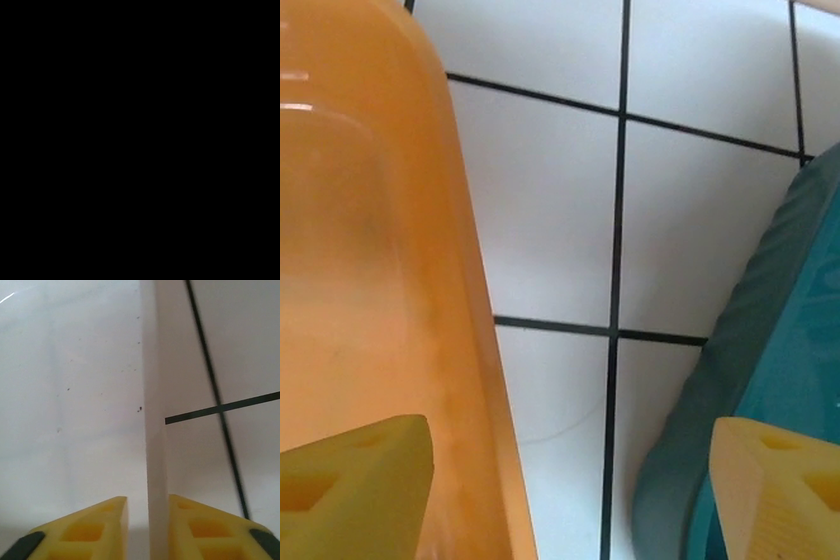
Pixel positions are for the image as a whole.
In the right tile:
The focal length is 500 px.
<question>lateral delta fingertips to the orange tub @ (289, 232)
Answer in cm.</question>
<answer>9.8 cm left</answer>
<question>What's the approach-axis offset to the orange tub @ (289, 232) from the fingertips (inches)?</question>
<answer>3.6 in</answer>
